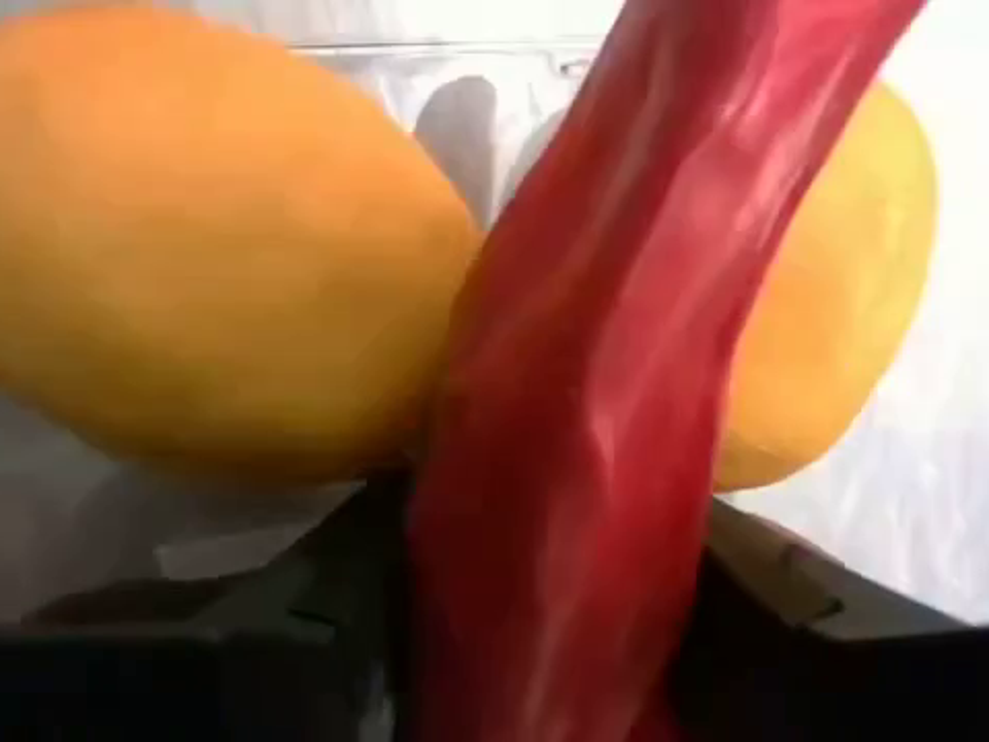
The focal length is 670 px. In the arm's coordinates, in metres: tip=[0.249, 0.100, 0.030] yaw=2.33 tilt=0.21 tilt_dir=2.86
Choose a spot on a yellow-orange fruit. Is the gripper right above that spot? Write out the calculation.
Yellow-orange fruit: at (141, 246)
Spot straight below the gripper: (521, 489)
Offset right in the image: about -0.049 m
Offset up in the image: about 0.041 m
Image right, in the arm's axes = (cos(yaw), sin(yaw)) = (cos(2.33), sin(2.33)) = (-0.688, 0.725)
Image up, in the arm's axes = (-sin(yaw), cos(yaw)) = (-0.725, -0.688)
Move = offset right * image right + offset up * image up = -0.049 * (-0.688, 0.725) + 0.041 * (-0.725, -0.688) = (0.004, -0.064) m
New position = tip + move = (0.249, 0.100) + (0.004, -0.064) = (0.253, 0.036) m
Distance to move = sqrt(0.004^2 + (-0.064)^2) = 0.064 m
Lined up (within 0.02 m)? 0.064 >= 0.02, so no
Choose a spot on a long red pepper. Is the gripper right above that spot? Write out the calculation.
Long red pepper: at (615, 392)
Spot straight below the gripper: (521, 489)
Offset right in the image: about -0.002 m
Offset up in the image: about 0.028 m
Image right, in the arm's axes = (cos(yaw), sin(yaw)) = (cos(2.33), sin(2.33)) = (-0.688, 0.725)
Image up, in the arm's axes = (-sin(yaw), cos(yaw)) = (-0.725, -0.688)
Move = offset right * image right + offset up * image up = -0.002 * (-0.688, 0.725) + 0.028 * (-0.725, -0.688) = (-0.019, -0.021) m
New position = tip + move = (0.249, 0.100) + (-0.019, -0.021) = (0.230, 0.079) m
Distance to move = sqrt((-0.019)^2 + (-0.021)^2) = 0.028 m
Lined up (within 0.02 m)? 0.028 >= 0.02, so no
